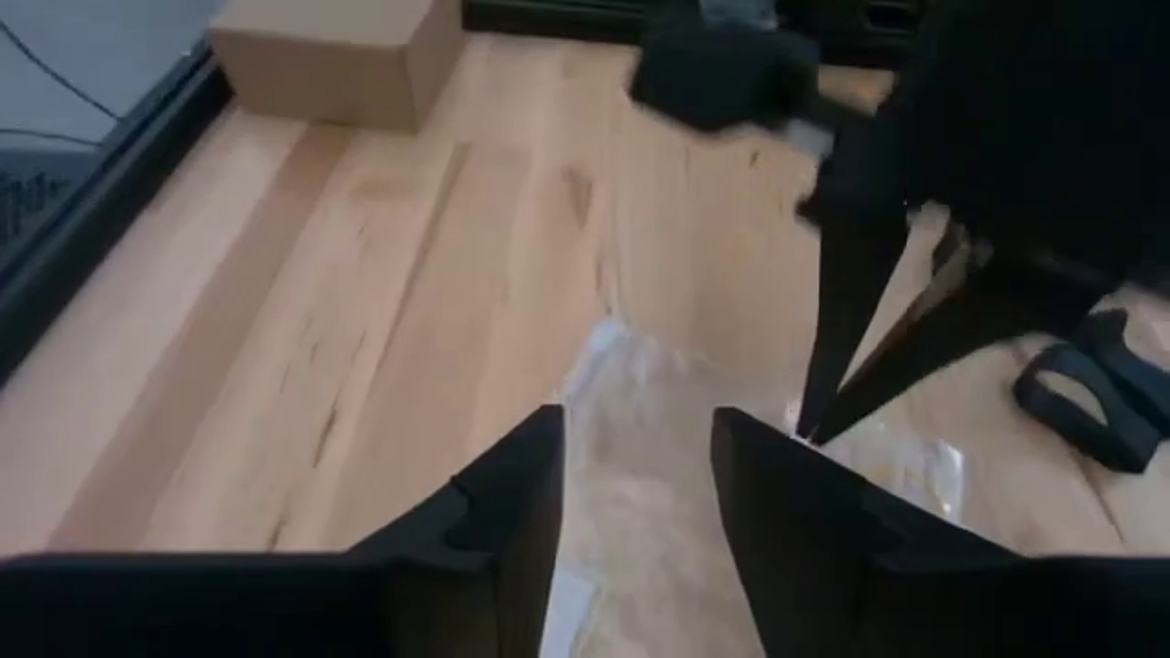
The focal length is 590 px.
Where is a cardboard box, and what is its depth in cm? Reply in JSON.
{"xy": [326, 61], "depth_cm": 30.7}
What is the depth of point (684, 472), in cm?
22.3
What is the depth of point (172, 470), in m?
0.212
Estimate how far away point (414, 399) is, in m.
0.235
